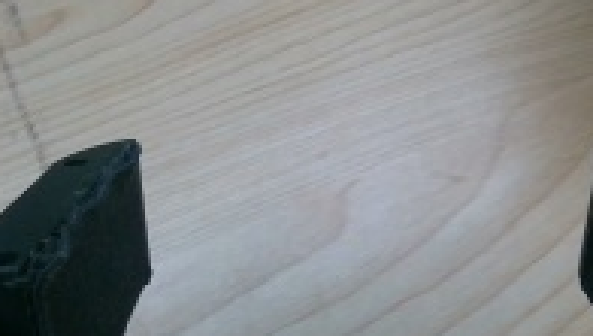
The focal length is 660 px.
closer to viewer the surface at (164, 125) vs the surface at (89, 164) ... surface at (89, 164)
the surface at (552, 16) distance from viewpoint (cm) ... 21.9
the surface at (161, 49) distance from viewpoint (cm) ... 20.5
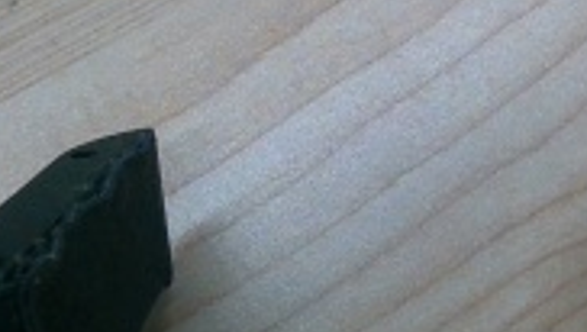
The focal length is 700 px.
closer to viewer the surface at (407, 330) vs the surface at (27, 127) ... surface at (407, 330)
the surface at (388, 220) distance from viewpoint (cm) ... 10.9
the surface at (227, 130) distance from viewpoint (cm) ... 11.9
